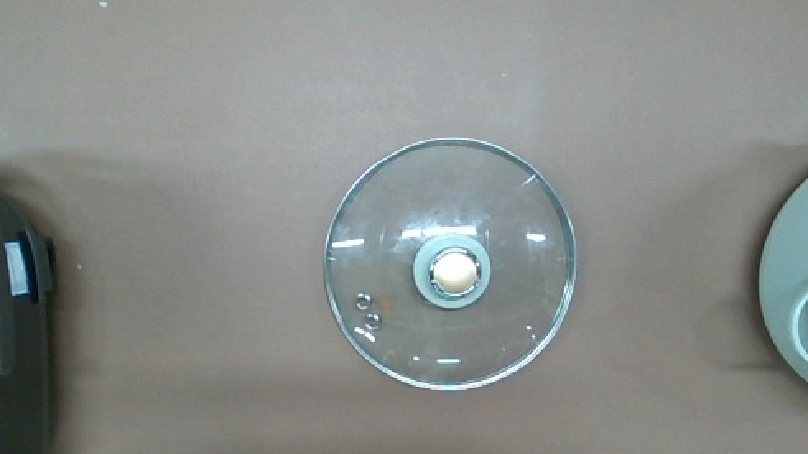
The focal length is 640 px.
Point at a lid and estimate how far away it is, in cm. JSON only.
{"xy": [451, 259], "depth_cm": 56.2}
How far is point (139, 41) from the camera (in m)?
0.58
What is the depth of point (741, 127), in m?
0.59
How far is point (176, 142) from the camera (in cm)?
59.4
